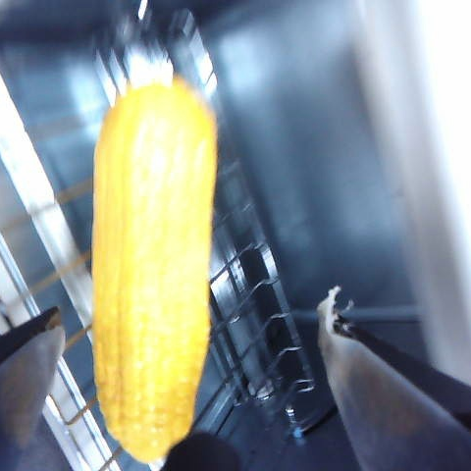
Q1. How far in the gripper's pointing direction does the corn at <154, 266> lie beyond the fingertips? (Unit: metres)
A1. 0.024

